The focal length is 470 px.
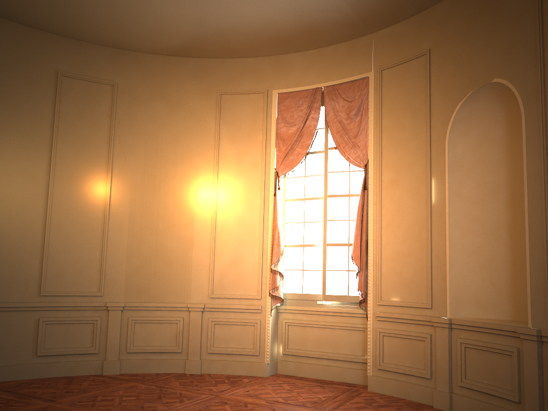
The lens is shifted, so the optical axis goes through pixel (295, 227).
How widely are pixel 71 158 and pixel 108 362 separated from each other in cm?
261

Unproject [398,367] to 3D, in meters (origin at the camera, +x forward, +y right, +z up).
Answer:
(5.14, 1.11, -1.52)

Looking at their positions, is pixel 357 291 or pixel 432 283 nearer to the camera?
pixel 432 283

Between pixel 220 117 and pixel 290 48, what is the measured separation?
131 cm

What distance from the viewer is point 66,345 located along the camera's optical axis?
5.81 m

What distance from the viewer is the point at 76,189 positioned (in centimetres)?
601

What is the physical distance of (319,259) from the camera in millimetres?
6134

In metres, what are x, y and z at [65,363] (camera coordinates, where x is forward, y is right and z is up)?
(5.76, -2.80, -1.65)

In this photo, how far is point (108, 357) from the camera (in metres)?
5.94

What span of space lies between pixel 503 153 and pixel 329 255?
7.60 feet

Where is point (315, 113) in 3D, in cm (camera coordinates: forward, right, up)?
(616, 25, 148)

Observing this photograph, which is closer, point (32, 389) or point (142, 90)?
point (32, 389)

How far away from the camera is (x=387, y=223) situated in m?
5.43

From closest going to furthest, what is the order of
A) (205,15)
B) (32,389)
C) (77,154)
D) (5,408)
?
(5,408) → (32,389) → (205,15) → (77,154)

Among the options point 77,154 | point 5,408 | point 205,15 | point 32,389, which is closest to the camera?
point 5,408

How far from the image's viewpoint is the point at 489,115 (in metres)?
4.85

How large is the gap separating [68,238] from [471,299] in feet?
15.7

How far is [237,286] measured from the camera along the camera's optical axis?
6218mm

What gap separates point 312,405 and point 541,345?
2171 mm

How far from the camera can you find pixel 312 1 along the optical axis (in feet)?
17.1

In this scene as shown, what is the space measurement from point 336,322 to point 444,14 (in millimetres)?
3738

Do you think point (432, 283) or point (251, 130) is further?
point (251, 130)

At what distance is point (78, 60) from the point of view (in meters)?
6.15
